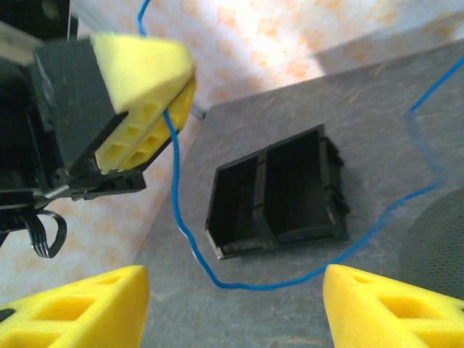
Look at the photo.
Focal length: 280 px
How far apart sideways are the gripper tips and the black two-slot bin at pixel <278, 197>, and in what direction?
right by 7.5 cm
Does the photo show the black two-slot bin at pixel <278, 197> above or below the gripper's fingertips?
above
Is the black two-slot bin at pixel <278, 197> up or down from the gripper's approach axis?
down
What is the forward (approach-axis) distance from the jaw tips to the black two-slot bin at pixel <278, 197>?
36.1 cm
